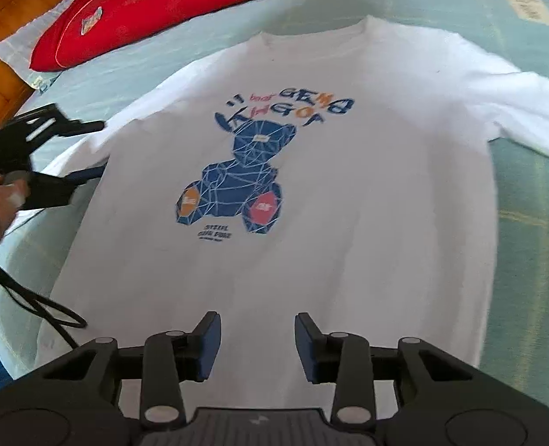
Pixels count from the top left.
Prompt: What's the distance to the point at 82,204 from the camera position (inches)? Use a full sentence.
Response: The distance from the camera to the point at 82,204 is 16.1in.

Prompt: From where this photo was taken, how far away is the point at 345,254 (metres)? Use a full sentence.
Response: The z-distance from the camera to the point at 345,254 is 0.235m.

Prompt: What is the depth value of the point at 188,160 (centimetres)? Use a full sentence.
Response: Relative to the camera, the point at 188,160 sits at a depth of 35.2cm.

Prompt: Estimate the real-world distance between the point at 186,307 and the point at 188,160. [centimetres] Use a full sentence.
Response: The segment joining the point at 186,307 and the point at 188,160 has a length of 17.0cm.

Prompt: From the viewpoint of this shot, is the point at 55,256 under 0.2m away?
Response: No.

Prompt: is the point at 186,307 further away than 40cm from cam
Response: No.

